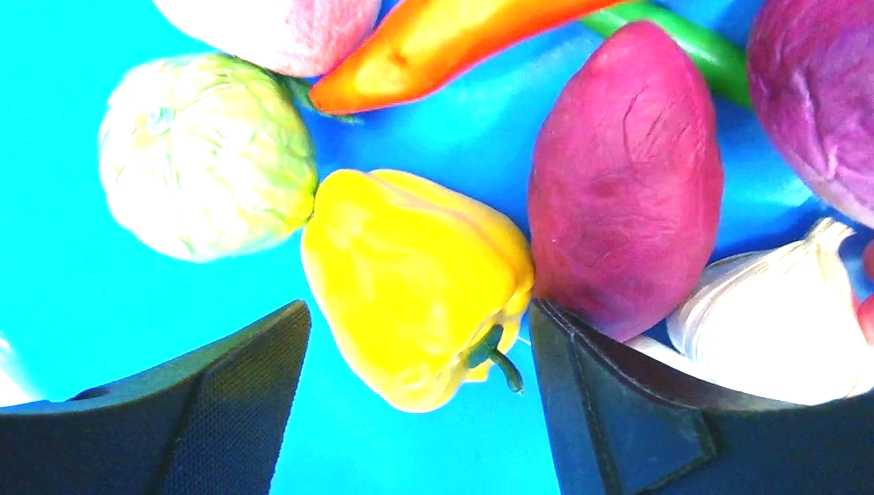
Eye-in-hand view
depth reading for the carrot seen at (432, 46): 11.6cm
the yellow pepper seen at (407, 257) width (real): 7.1cm
